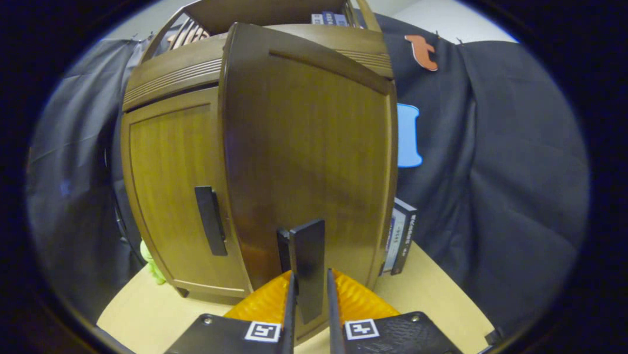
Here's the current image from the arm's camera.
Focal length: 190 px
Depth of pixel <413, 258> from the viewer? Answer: The distance between the lens and pixel <413, 258> is 519 mm.
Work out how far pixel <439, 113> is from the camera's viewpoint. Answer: Pixel <439, 113> has a depth from the camera of 637 mm.
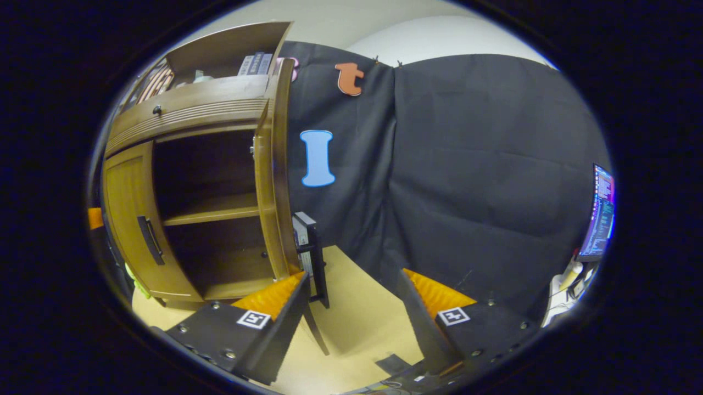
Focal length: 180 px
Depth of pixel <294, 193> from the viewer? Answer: The distance between the lens and pixel <294, 193> is 713 mm.
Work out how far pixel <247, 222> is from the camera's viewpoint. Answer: Pixel <247, 222> has a depth from the camera of 578 mm.
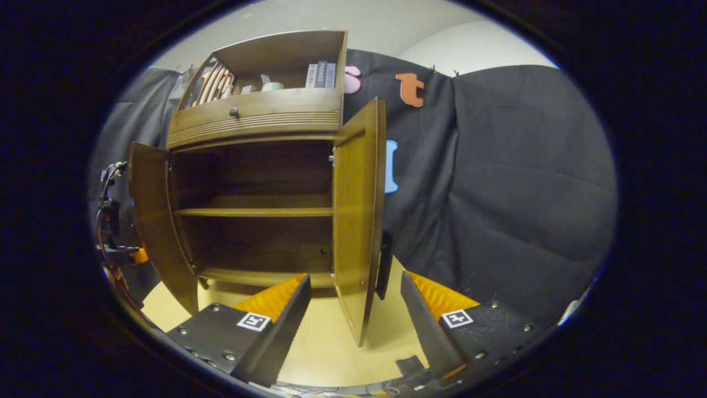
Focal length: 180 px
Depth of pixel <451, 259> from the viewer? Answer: The distance between the lens and pixel <451, 259> is 825 mm.
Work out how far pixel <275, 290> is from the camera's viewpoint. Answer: Pixel <275, 290> has a depth from the camera of 111 mm.
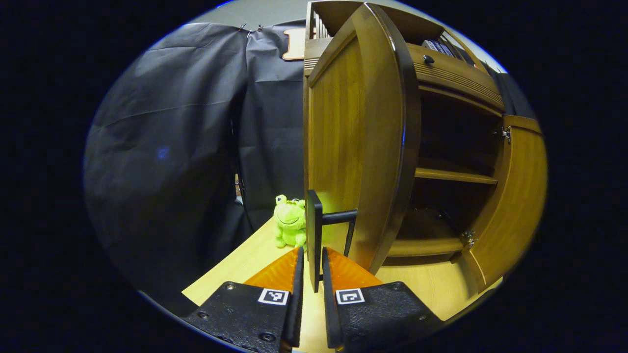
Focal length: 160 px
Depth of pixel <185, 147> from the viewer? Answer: The distance between the lens and pixel <185, 147> is 400 mm.
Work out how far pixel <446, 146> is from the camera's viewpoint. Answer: Pixel <446, 146> has a depth from the camera of 489 mm.
